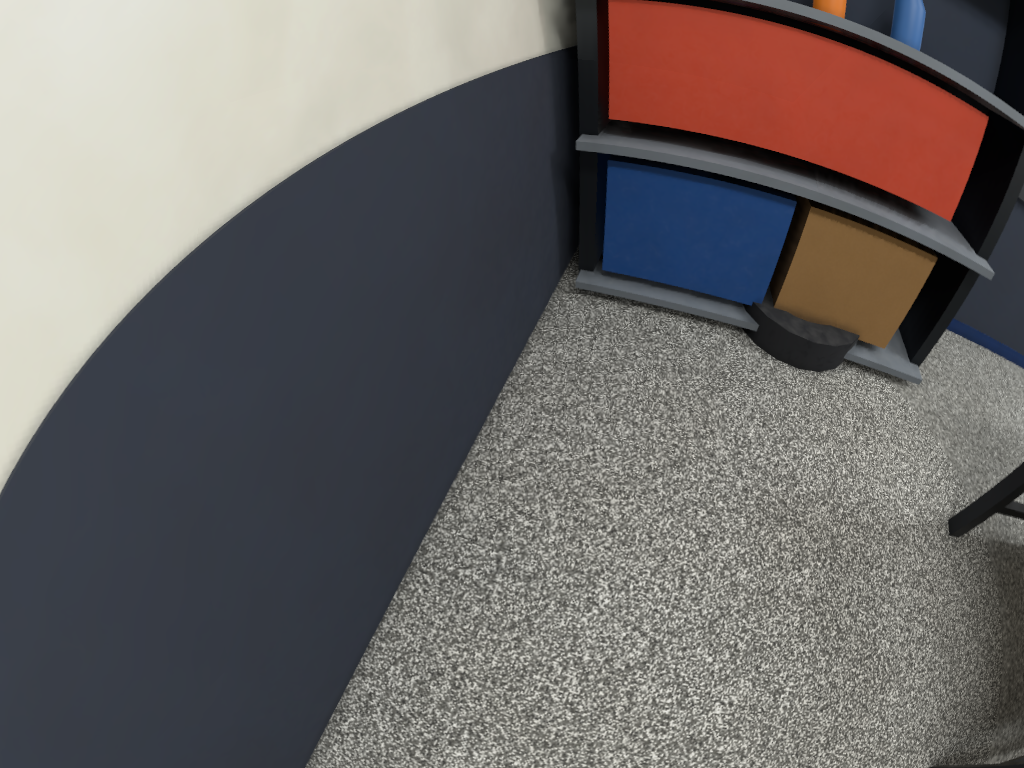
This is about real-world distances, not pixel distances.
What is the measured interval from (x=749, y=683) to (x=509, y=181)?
1382 mm

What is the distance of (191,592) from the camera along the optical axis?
1.229 feet

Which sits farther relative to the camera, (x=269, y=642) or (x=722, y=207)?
(x=722, y=207)

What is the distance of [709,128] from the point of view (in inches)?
37.02

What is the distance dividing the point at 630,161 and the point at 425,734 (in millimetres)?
1668

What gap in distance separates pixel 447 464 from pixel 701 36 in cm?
134.5

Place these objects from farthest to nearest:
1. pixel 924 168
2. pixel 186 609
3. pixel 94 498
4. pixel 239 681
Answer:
pixel 924 168, pixel 239 681, pixel 186 609, pixel 94 498

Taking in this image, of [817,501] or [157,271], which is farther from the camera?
[817,501]

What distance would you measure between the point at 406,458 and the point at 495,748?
70.7 centimetres

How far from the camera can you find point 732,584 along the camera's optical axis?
869 mm

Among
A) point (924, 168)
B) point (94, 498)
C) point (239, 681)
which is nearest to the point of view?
point (94, 498)

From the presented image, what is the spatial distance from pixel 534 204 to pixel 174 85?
3.457ft

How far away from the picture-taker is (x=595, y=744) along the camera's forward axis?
2.198 feet

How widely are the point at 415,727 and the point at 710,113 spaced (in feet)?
5.75

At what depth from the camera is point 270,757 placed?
0.51 meters

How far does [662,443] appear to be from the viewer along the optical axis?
3.782ft

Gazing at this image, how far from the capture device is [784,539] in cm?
91.5

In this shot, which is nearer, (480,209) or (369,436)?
(369,436)

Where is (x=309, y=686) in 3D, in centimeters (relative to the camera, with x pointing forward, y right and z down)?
(63.7, -42.3, 63.2)

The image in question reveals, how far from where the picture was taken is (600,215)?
4.709 ft

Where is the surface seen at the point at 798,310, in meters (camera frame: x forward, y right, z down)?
(1.237, 1.030, -0.264)

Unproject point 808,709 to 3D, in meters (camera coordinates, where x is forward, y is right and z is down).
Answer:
(0.612, 0.730, 0.802)

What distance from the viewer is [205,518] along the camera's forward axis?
0.40 meters
